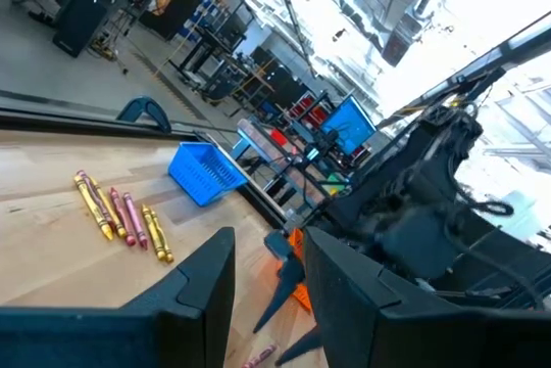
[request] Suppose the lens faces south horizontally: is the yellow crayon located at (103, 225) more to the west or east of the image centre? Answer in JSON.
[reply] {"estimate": "east"}
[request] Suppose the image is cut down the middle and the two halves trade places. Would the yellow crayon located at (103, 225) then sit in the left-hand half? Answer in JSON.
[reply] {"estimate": "no"}
